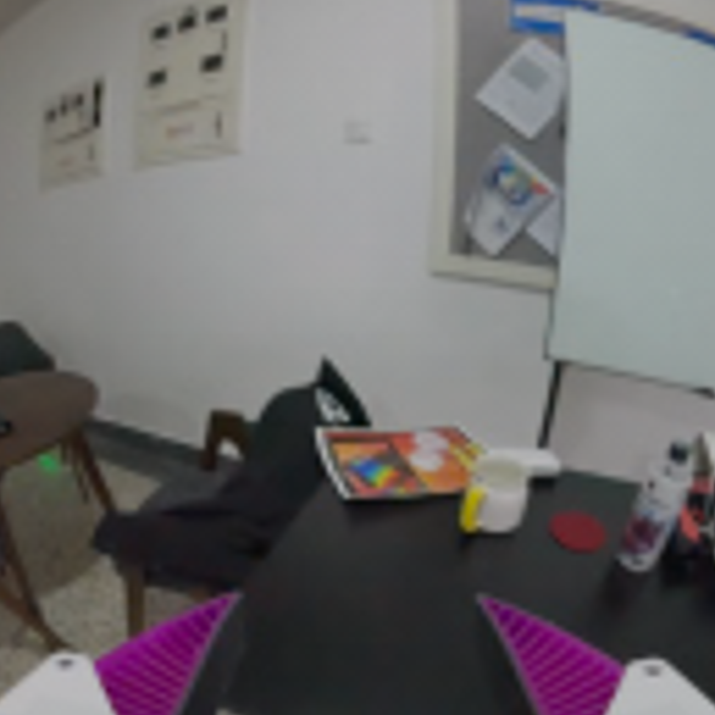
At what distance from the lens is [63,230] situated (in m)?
2.044

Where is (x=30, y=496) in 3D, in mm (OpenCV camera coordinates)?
(-1637, 631, 1936)

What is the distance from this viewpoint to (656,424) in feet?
4.571

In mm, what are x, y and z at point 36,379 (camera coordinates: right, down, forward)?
(-1100, 40, 1396)

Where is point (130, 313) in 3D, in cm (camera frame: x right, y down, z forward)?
(-102.5, -22.6, 203.0)

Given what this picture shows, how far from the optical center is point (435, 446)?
0.870 metres

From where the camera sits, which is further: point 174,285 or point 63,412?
point 174,285

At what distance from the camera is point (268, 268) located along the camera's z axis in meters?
1.730

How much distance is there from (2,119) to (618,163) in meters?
3.079

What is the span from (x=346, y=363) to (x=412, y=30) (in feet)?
3.942

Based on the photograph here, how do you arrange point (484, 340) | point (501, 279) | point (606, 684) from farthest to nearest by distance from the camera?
point (484, 340)
point (501, 279)
point (606, 684)

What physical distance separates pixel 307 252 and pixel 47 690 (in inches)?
65.26

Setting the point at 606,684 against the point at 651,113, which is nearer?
the point at 606,684

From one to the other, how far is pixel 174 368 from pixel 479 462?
66.26 inches

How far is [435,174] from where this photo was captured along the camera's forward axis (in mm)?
1419

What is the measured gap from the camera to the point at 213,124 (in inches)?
63.49

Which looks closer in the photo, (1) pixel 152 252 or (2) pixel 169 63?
(2) pixel 169 63

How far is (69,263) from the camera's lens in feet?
6.863

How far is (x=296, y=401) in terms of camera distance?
1067 millimetres

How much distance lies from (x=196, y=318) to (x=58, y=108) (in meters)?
1.417

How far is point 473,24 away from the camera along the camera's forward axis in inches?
47.91

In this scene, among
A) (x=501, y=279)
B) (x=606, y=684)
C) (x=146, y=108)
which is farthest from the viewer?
(x=146, y=108)

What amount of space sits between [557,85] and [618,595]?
135.5 centimetres
